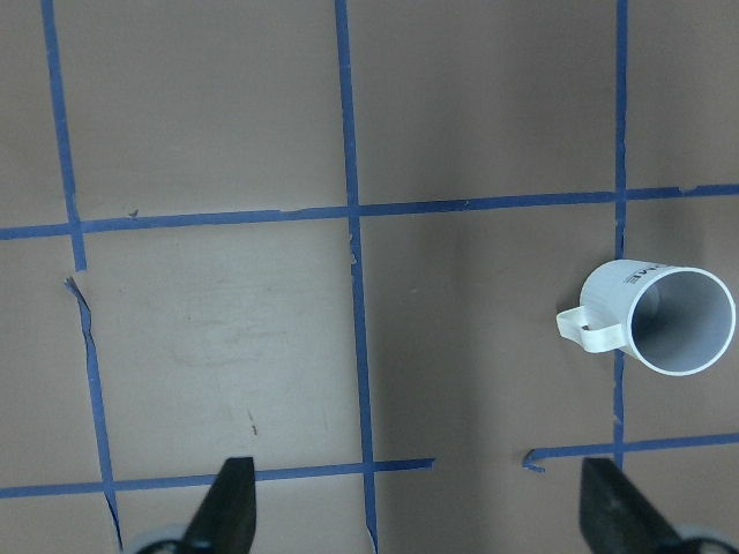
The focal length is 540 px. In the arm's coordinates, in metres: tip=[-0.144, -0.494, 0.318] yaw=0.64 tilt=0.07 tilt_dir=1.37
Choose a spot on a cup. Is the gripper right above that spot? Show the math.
Cup: pixel (667, 314)
Going straight down, the gripper lands at: (371, 320)
Offset right in the picture ≈ 0.257 m
Offset up in the picture ≈ 0.001 m
Picture right, in the arm's axes = (cos(yaw), sin(yaw)) = (cos(0.64), sin(0.64)) = (0.802, 0.597)
Picture up, in the arm's axes = (-sin(yaw), cos(yaw)) = (-0.597, 0.802)
Move = offset right * picture right + offset up * picture up = 0.257 * (0.802, 0.597) + 0.001 * (-0.597, 0.802) = (0.206, 0.154) m
Goal = tip + move = (-0.144, -0.494) + (0.206, 0.154) = (0.062, -0.340) m
Distance to move = sqrt(0.206^2 + 0.154^2) = 0.257 m
Lined up (within 0.02 m)? 0.257 >= 0.02, so no
